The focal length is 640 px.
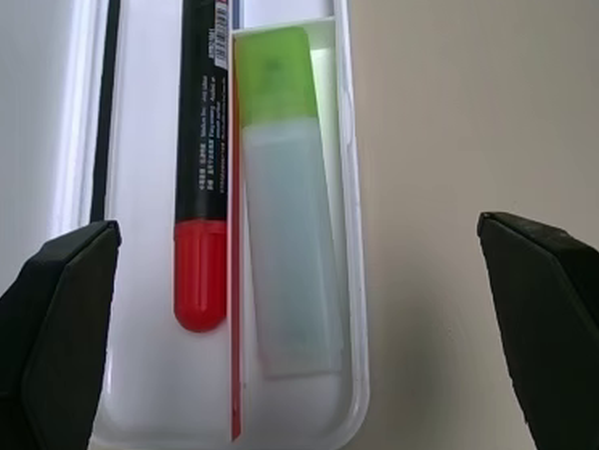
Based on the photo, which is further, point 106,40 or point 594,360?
point 106,40

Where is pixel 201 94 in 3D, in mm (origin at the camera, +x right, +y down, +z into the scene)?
(-32, -43, 207)

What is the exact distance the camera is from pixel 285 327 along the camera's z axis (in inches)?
7.39

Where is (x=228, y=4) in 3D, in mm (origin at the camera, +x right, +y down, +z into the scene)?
(-25, -78, 221)

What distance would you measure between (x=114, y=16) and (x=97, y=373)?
0.165 metres

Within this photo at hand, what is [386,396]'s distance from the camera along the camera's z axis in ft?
0.604

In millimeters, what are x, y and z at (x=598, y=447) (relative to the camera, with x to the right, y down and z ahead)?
(37, 28, 82)

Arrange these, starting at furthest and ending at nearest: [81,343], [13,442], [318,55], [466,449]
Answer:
[318,55] > [466,449] > [81,343] > [13,442]

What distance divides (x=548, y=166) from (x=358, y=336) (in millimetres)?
78

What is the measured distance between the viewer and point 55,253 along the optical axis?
102 millimetres

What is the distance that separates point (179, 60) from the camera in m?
0.223

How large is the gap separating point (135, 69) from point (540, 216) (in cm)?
14.5

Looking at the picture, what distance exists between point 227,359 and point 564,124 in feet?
0.415

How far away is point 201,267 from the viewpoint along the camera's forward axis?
0.189m

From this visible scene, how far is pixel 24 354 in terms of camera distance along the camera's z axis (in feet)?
0.267

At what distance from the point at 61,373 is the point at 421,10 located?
18.0 cm

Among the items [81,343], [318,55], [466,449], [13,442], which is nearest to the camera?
[13,442]

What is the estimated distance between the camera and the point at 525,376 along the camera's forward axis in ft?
0.345

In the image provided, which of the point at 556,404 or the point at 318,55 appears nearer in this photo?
the point at 556,404

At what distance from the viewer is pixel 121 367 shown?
0.192m

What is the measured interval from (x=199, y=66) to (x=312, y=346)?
99mm

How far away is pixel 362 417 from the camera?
0.181 metres

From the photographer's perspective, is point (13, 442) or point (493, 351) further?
point (493, 351)
